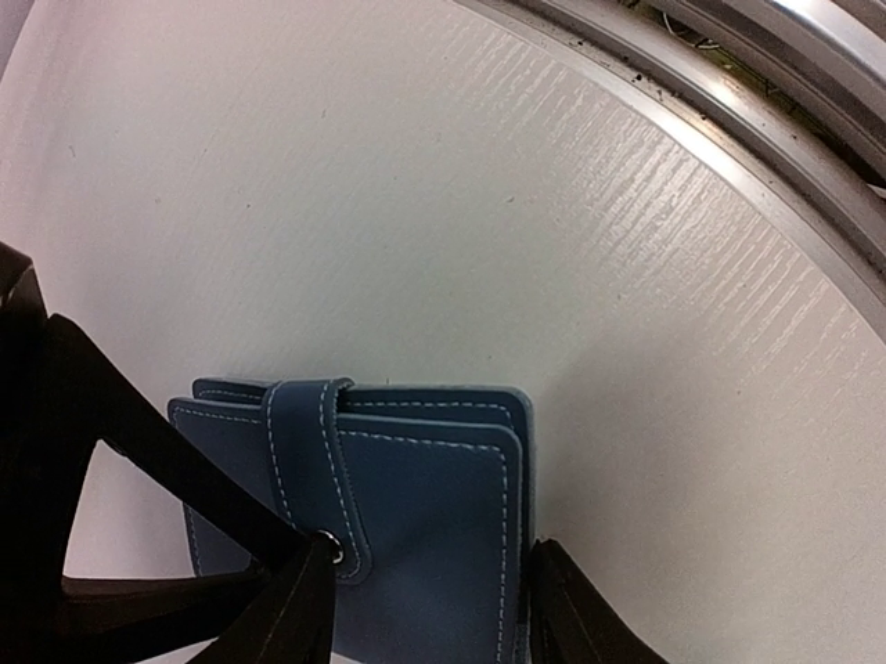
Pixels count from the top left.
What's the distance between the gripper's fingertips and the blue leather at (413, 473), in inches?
Approximately 1 in.
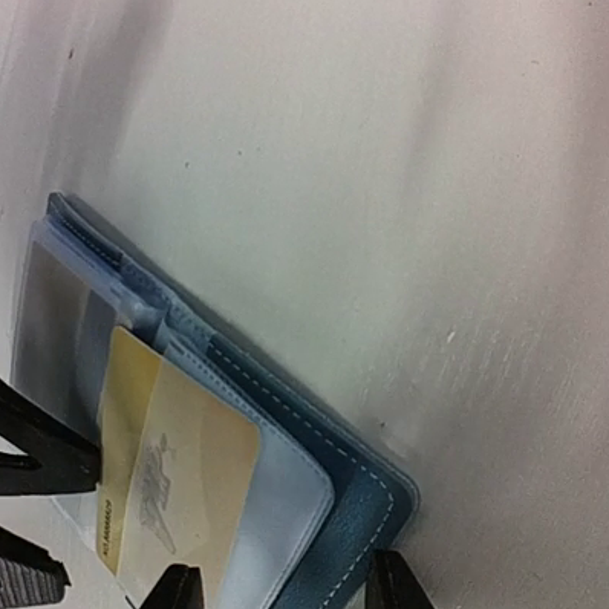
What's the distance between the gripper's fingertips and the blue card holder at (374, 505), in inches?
Approximately 1 in.
